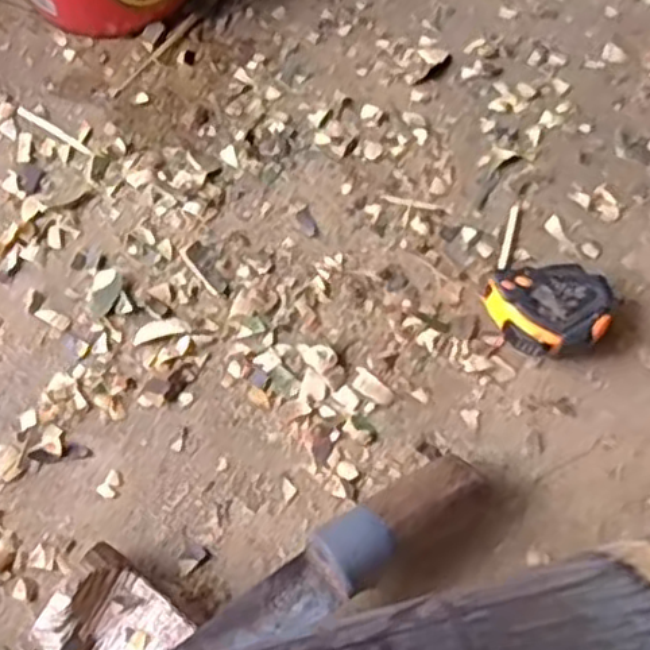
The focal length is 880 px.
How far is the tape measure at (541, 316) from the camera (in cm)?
56.7
